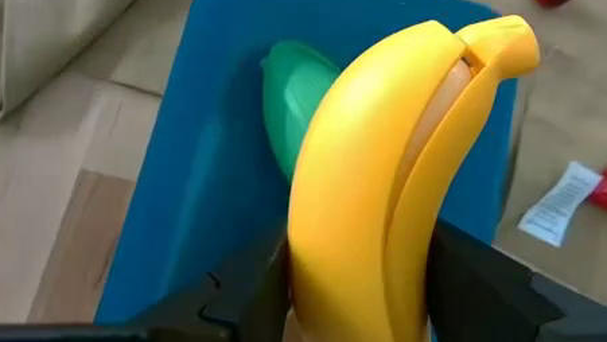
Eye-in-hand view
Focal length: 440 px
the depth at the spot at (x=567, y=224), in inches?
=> approx. 9.1 in
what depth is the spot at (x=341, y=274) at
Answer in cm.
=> approx. 8.4 cm
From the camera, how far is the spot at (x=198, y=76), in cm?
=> approx. 15.5 cm
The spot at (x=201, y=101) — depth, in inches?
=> approx. 6.1 in
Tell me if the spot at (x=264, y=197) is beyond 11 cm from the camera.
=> yes
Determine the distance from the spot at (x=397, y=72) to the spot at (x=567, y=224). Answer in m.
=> approx. 0.200 m
